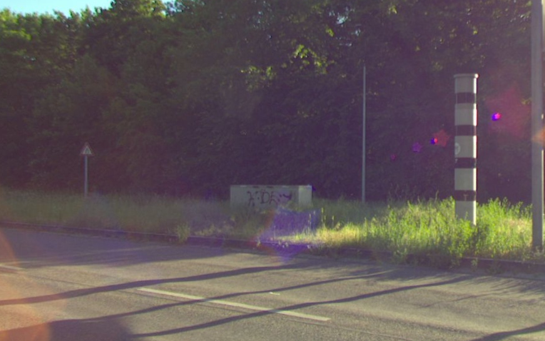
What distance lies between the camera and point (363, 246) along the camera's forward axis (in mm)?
10272

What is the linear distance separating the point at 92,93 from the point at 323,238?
34.8 meters

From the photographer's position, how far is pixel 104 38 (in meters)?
54.6

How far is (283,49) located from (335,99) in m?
4.21

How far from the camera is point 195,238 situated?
13.0 meters

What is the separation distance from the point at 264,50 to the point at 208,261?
87.1 ft

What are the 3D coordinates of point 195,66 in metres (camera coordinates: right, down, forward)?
(-4.31, -5.82, 36.74)

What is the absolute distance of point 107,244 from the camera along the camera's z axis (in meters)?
13.7

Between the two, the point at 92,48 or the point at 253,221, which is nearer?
the point at 253,221

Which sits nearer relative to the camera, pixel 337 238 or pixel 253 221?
pixel 337 238

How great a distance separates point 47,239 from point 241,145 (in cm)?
2030

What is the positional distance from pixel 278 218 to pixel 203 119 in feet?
77.8

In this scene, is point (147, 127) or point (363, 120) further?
point (147, 127)

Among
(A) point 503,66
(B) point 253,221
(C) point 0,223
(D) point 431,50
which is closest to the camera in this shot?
(B) point 253,221

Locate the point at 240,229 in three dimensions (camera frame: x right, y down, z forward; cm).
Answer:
(-65, 125, 1384)

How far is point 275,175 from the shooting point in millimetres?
33615

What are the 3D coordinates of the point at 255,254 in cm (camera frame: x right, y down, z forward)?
(-27, 145, 1123)

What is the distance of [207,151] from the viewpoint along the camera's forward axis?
121 ft

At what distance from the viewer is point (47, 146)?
47804 mm

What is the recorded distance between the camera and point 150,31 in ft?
164

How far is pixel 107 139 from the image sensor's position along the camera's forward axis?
43.2 meters

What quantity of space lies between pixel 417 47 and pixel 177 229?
2118cm

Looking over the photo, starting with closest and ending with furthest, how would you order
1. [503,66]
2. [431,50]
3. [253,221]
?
[253,221] → [503,66] → [431,50]
